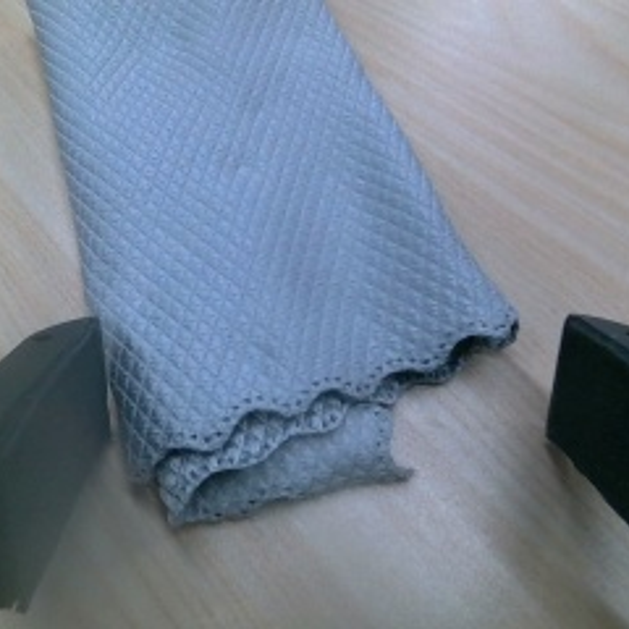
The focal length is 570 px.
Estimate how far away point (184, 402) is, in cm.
9.3
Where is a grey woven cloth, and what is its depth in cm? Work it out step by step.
Pixel: (294, 294)
Edge pixels: (84, 269), (432, 190)
Apparent span = √((432 - 84)² + (269 - 190)²) = 357 px
Physical span ≈ 7.2 cm
Distance = focal length × physical span / apparent span = 570 × 7.2 / 357 = 11.5 cm
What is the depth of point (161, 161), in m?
0.121
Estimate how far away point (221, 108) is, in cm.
12.7
